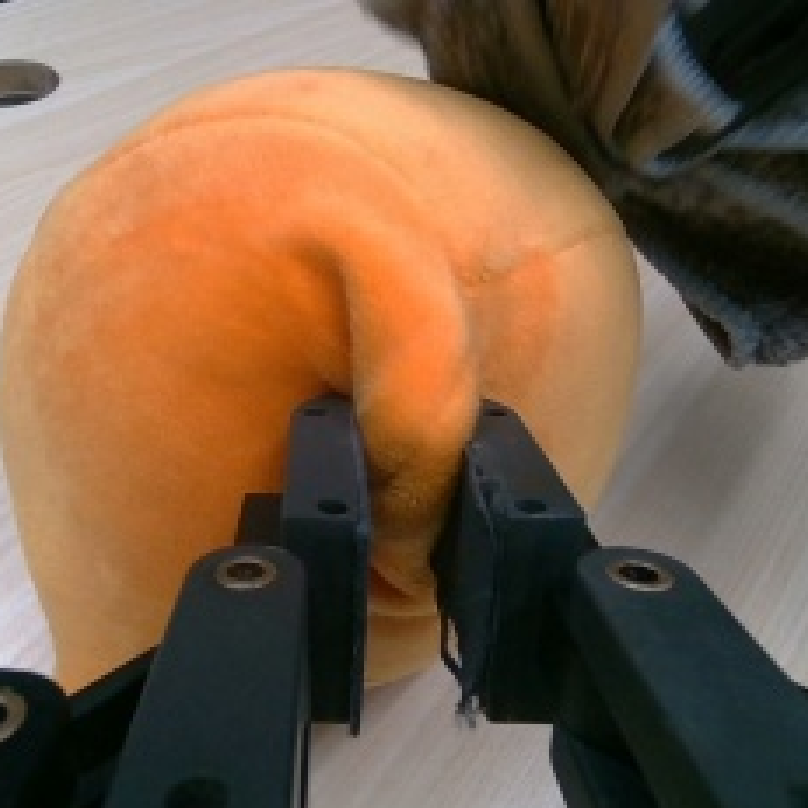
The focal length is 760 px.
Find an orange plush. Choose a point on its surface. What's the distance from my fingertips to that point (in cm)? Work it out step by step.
Where the fingertips would meet: pixel (397, 470), depth ≈ 11.4 cm
Orange plush: pixel (334, 236), depth ≈ 9.2 cm
Forward = object depth − fingertip depth = 9.2 − 11.4 = -2.2 cm
Right of the fingertips ≈ -0.9 cm
Down from the fingertips ≈ -3.0 cm
Straight-line distance = √(forward² + right² + down²) = √((-2.2)² + (-0.9)² + (-3.0)²) = 3.8 cm
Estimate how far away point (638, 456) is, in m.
0.23
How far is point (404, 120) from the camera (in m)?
0.10
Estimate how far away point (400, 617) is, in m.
0.11
